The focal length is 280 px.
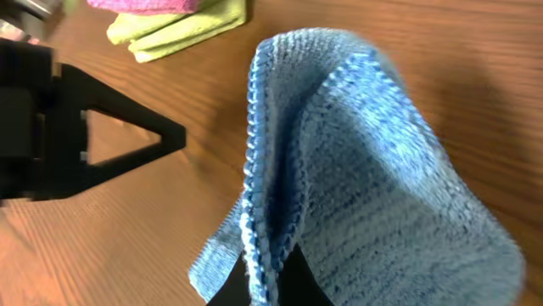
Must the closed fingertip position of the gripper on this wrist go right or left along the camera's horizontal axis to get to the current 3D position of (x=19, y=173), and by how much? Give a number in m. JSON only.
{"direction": "left", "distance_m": 0.109}

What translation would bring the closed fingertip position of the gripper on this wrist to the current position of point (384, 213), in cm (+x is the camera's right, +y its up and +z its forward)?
(6.7, -0.1, 6.5)

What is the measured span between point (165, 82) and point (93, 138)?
0.13 m

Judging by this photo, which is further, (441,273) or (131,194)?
(131,194)

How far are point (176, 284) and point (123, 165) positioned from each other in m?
0.12

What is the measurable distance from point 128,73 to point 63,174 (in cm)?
29.4

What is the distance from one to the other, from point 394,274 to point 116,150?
0.32 metres

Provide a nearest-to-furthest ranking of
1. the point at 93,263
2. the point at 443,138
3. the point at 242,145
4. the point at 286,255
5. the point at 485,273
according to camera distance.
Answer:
the point at 286,255, the point at 485,273, the point at 443,138, the point at 242,145, the point at 93,263

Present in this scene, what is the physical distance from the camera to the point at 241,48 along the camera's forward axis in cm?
29.2

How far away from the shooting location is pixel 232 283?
2.55 inches

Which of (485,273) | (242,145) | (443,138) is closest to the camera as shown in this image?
(485,273)

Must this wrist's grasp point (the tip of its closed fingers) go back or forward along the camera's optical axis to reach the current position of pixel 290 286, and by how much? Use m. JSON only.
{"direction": "back", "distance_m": 0.032}

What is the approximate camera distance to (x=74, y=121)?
5.21 inches

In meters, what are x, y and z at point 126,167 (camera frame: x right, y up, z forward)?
(-0.080, -0.009, 0.155)

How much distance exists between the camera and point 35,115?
118 mm

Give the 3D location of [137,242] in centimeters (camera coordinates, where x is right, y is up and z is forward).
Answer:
(-12.6, -8.7, 26.2)

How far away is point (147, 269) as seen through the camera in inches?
9.64

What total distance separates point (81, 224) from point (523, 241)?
1.267 feet

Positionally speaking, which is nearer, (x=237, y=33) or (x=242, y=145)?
(x=242, y=145)

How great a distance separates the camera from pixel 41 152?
12.2 cm

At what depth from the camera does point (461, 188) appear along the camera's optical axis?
0.15 metres

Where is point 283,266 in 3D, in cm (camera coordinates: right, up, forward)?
(0.4, -3.0, 7.1)

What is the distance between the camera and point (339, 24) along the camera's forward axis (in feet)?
0.80

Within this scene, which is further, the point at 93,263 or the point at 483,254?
the point at 93,263

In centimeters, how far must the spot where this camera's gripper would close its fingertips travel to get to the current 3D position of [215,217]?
14.6

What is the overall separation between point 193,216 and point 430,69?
22.1cm

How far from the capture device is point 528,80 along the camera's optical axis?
16.5cm
